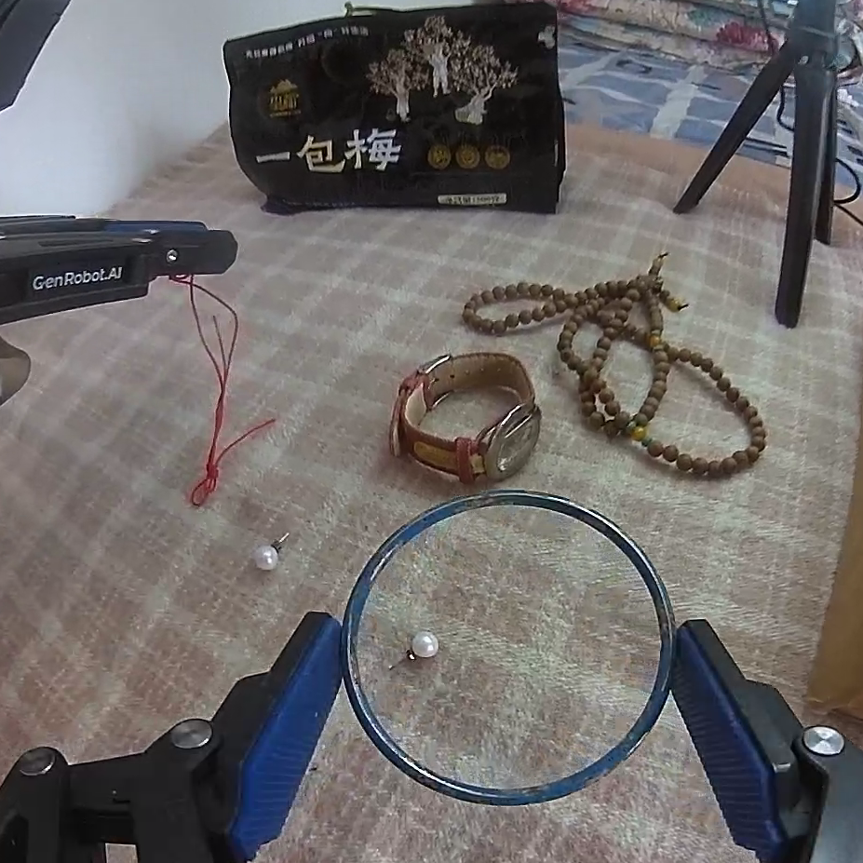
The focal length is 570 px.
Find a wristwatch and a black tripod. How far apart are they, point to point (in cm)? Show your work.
Wristwatch: at (498, 451), depth ≈ 21.2 cm
Black tripod: at (809, 57), depth ≈ 22.3 cm
Offset across the image ≈ 28.5 cm
Depth offset = 22.3 - 21.2 = 1.1 cm
Distance = sqrt(offset across the image^2 + depth offset^2) = sqrt(28.5^2 + 1.1^2) = 28.5 cm
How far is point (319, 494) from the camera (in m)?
0.22
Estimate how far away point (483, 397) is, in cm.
25.1
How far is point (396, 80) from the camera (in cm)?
30.7
